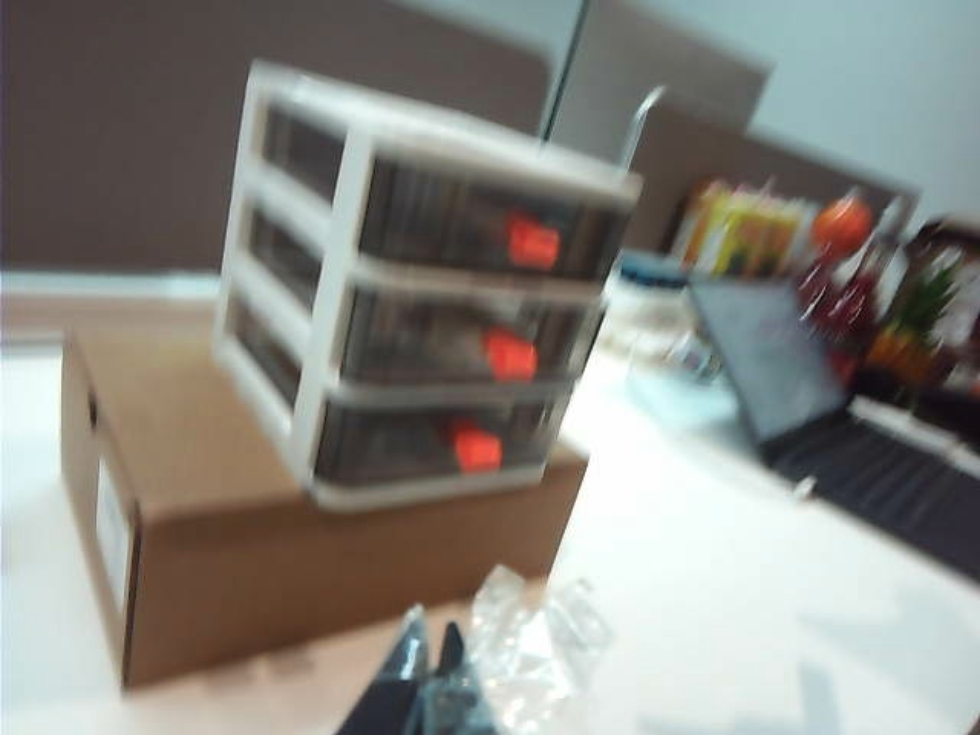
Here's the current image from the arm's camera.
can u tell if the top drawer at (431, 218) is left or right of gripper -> left
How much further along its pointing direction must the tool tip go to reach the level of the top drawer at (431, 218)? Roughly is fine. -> ~8 inches
